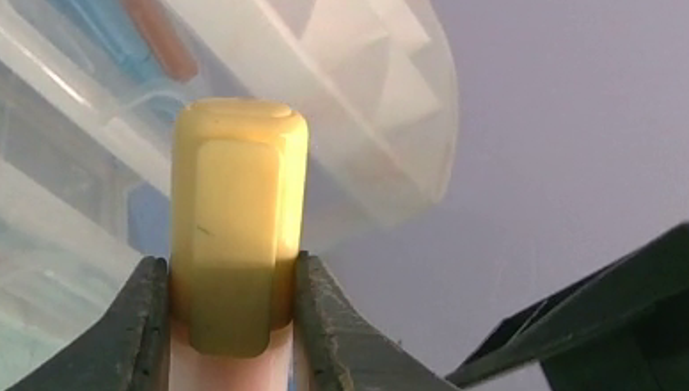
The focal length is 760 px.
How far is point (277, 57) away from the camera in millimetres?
302

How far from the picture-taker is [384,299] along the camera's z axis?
0.816 m

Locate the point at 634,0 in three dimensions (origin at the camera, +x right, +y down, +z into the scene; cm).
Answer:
(27.2, -18.6, 76.0)

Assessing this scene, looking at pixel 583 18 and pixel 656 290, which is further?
pixel 583 18

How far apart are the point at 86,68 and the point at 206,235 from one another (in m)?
0.209

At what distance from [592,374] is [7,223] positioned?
26.4 centimetres

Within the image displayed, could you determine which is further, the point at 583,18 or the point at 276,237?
the point at 583,18

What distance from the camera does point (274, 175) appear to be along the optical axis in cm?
12.5

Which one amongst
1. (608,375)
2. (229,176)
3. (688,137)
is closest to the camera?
(229,176)

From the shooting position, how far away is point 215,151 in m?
0.122

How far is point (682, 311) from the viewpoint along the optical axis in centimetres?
30.8

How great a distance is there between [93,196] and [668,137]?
1.837 feet

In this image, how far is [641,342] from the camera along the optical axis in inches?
12.48

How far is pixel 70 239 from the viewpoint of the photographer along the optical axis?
345 mm

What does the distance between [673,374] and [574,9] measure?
1.775ft

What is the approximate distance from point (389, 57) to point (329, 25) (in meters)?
0.059

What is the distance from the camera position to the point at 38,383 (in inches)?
3.29

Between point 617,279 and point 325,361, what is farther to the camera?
point 617,279

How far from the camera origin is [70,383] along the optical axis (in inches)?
3.27

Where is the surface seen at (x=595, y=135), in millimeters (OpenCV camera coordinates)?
(236, -57, 763)

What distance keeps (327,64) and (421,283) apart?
20.14 inches

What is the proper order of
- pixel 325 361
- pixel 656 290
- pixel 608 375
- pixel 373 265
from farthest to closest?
pixel 373 265, pixel 608 375, pixel 656 290, pixel 325 361

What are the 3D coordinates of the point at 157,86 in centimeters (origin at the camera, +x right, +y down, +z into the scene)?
(-7.9, -4.6, 31.2)
